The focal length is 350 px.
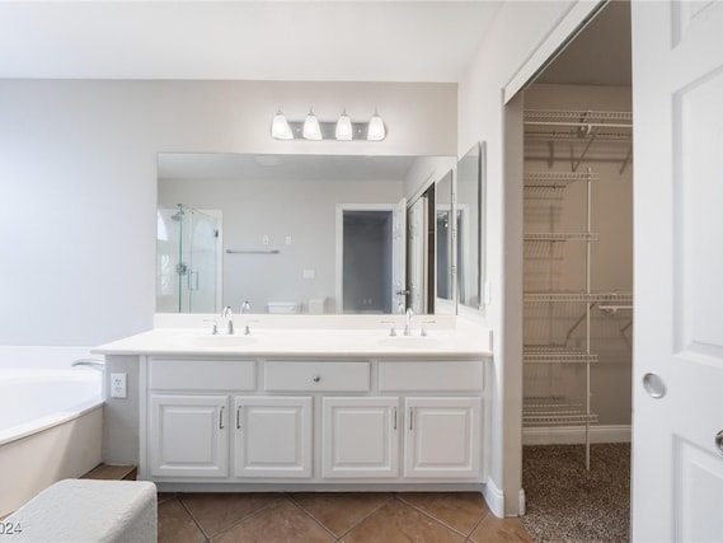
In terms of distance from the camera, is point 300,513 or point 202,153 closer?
point 300,513

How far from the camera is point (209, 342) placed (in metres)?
2.09

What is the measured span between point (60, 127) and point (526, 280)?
10.7 ft

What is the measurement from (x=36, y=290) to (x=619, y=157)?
4.01 metres

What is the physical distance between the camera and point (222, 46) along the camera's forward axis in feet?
6.44

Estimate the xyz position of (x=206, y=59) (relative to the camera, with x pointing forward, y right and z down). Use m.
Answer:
(2.08, -0.93, -1.27)

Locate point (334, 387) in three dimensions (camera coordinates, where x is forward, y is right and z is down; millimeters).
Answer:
(1787, -139, 593)

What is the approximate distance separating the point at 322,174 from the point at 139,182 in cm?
121

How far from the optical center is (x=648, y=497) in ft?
2.96

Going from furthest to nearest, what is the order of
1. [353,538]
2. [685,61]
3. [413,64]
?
[413,64]
[353,538]
[685,61]

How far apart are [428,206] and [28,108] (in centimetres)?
272

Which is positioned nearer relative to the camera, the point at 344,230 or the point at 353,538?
the point at 353,538

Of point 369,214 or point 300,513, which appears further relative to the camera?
point 369,214

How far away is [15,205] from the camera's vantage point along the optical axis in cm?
225

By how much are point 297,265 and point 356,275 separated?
400 millimetres

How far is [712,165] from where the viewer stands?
0.76 meters

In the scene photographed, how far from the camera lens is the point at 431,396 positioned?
5.95ft

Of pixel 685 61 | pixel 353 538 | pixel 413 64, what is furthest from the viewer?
pixel 413 64

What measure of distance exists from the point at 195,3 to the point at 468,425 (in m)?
2.49

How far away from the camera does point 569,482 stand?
201cm

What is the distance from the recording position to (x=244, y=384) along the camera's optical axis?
1.77 metres

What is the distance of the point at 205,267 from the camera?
7.59ft

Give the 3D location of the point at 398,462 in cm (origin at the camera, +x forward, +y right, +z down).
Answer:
(180, 19, 98)
